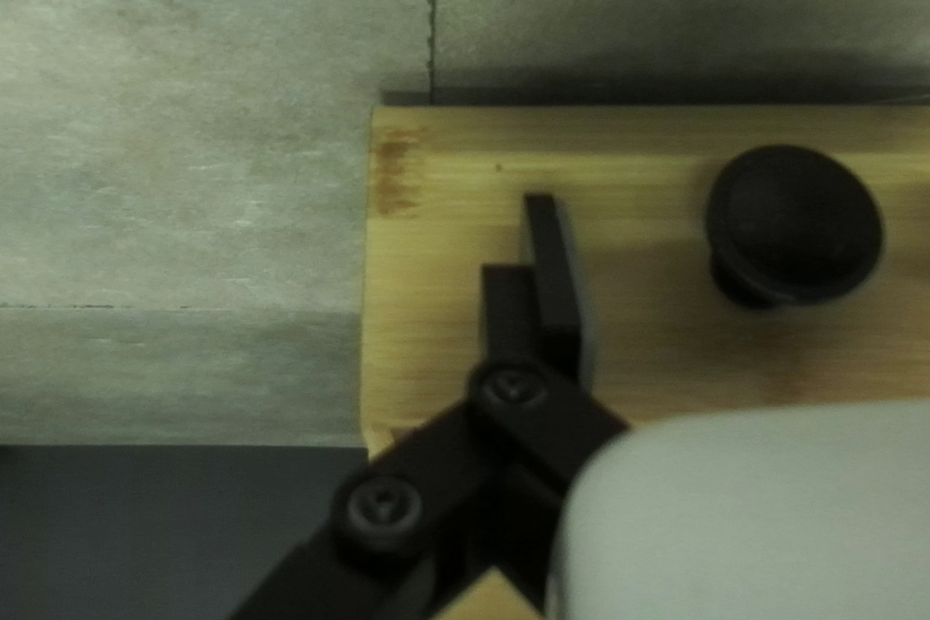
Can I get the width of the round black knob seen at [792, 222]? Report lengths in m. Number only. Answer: 0.032
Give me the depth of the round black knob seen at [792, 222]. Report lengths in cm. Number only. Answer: 16.3
